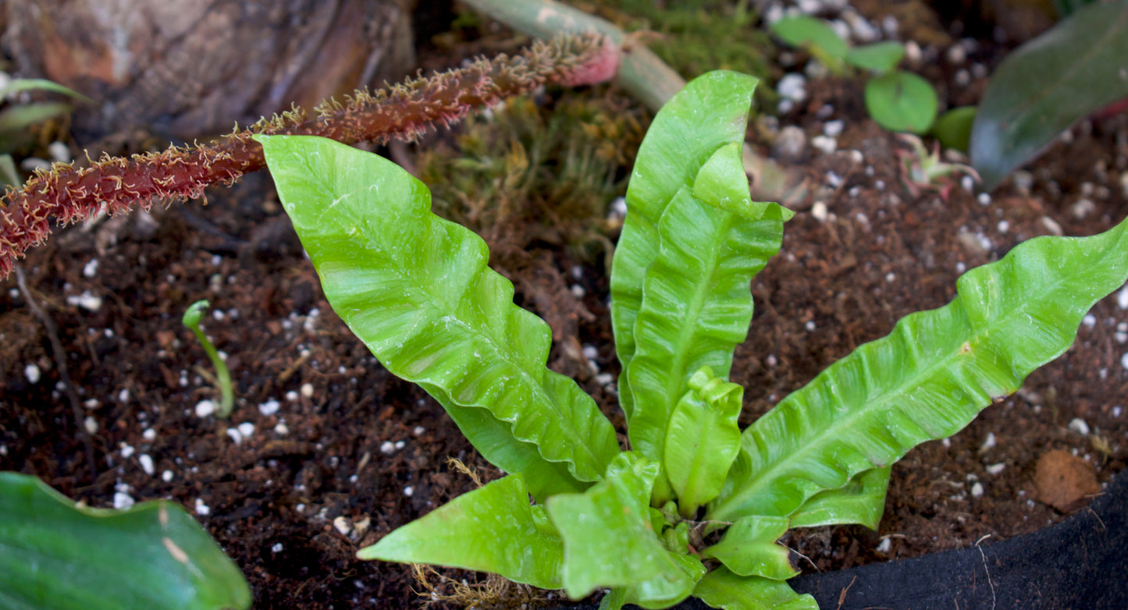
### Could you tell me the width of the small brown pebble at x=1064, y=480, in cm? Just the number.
1.4

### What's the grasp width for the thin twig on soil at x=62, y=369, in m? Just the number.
0.002

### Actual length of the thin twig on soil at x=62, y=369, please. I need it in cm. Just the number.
5.2

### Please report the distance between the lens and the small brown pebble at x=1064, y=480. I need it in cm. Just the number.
21.9

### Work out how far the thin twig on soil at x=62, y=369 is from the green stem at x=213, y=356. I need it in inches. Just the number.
1.5

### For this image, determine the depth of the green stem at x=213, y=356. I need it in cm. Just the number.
21.6

